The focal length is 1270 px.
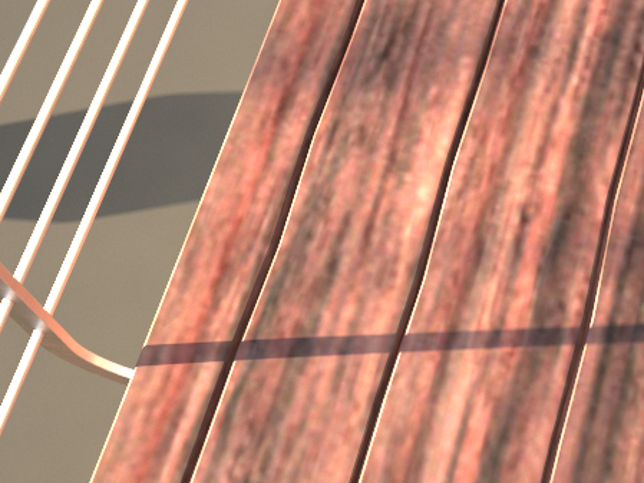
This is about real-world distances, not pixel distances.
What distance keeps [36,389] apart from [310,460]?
380 inches

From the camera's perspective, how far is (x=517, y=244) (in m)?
1.34

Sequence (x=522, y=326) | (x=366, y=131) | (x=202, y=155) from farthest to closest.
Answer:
(x=202, y=155) → (x=366, y=131) → (x=522, y=326)

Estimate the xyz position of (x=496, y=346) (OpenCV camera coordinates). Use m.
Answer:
(0.18, 0.11, 1.30)

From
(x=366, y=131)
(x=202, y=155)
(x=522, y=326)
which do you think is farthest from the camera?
(x=202, y=155)

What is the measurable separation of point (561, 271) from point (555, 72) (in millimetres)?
246

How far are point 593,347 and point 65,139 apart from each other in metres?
10.4

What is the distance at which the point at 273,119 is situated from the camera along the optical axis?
145cm

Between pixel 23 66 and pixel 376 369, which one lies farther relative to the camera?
pixel 23 66

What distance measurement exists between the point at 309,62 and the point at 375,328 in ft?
1.10

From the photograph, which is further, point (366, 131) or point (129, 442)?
point (366, 131)

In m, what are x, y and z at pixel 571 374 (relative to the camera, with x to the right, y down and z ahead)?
(0.25, 0.14, 1.28)

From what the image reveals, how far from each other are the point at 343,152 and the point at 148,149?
9950 mm

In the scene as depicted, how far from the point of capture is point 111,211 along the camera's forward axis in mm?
11077

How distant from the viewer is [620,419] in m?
1.25

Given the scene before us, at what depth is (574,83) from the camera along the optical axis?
1.41 m

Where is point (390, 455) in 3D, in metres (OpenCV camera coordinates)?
(0.07, 0.21, 1.27)

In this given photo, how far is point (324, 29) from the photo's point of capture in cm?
149

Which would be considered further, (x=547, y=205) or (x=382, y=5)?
(x=382, y=5)

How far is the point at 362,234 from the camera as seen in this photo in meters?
1.37

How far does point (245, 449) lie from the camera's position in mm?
1298

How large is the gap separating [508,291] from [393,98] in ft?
0.88

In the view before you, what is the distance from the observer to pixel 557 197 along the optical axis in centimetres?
136
